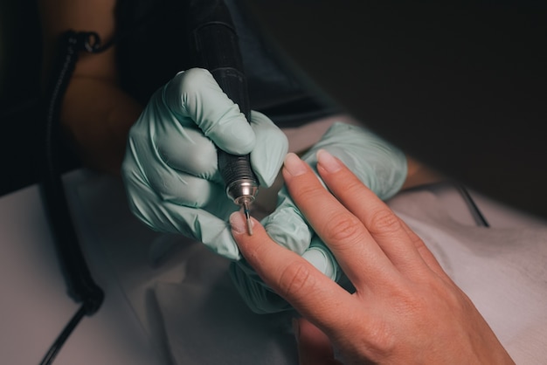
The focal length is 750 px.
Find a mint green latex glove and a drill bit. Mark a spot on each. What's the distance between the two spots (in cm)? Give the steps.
Mint green latex glove: at (191, 159), depth ≈ 41.3 cm
Drill bit: at (247, 216), depth ≈ 38.8 cm
Gap across the image ≈ 4.4 cm
Depth gap = 41.3 − 38.8 = 2.5 cm
Distance = √(gap across the image² + depth gap²) = √(4.4² + 2.5²) = 5.1 cm
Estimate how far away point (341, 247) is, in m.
0.390
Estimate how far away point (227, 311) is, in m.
0.457
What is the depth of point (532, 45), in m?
0.188
